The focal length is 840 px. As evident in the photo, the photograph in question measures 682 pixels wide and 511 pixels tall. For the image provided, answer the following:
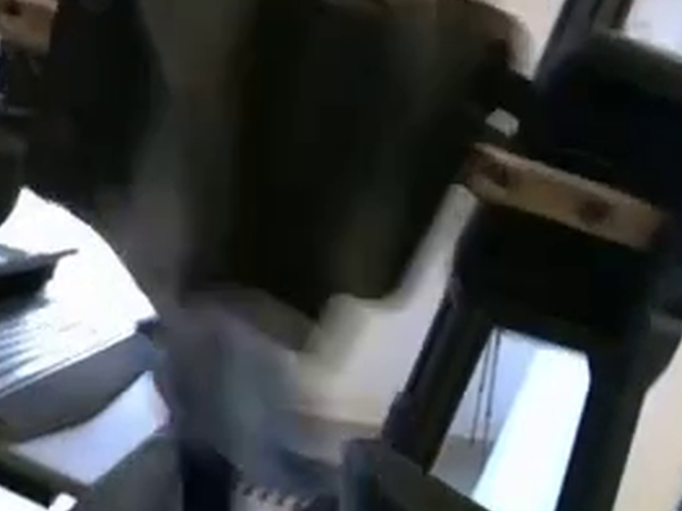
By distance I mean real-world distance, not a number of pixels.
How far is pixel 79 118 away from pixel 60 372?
2.967 ft

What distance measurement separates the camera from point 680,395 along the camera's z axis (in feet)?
11.313

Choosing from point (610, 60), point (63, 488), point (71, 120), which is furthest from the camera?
point (63, 488)

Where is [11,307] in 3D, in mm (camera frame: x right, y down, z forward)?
(-464, 71, 1125)

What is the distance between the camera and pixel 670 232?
0.185m

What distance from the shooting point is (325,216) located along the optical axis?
0.135 meters

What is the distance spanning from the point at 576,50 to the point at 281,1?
2.68 inches

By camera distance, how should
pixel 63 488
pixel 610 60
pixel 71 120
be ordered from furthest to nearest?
1. pixel 63 488
2. pixel 610 60
3. pixel 71 120

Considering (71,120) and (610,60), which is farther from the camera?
(610,60)

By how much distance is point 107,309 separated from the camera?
1295 millimetres

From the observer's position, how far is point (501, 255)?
195 mm

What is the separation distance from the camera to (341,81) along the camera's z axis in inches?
5.36

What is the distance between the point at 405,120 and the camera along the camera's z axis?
5.61 inches

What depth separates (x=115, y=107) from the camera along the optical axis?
143 mm

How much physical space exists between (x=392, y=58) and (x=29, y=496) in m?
0.770

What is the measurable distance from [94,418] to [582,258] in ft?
2.729

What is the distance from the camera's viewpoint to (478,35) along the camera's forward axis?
15.5cm

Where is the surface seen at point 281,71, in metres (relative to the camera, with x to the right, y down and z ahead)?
(-0.010, -0.028, 0.134)

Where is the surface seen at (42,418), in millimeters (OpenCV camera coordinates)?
(-322, 176, 859)

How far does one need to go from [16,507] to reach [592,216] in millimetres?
766

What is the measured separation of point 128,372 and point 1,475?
1.107ft

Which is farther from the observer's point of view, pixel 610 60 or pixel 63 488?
pixel 63 488
